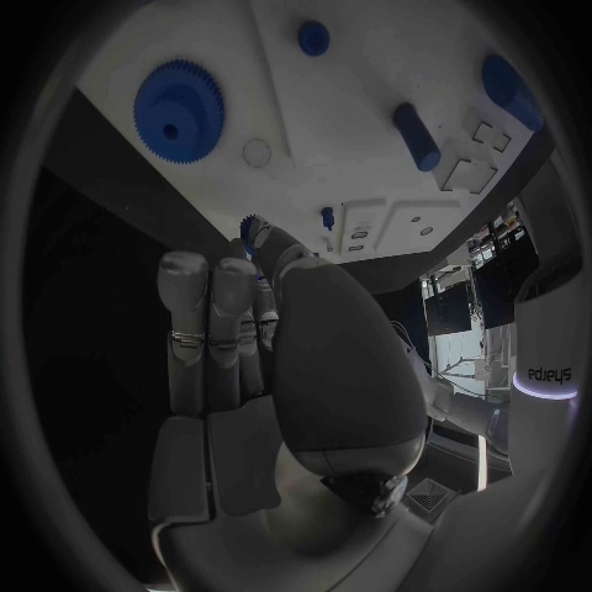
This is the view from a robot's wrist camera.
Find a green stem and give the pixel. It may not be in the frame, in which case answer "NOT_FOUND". NOT_FOUND
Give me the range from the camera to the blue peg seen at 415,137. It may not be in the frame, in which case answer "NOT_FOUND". 2.5in
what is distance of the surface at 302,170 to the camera 5.2in
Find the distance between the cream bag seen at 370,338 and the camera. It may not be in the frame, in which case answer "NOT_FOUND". NOT_FOUND
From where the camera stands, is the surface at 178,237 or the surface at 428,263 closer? the surface at 178,237
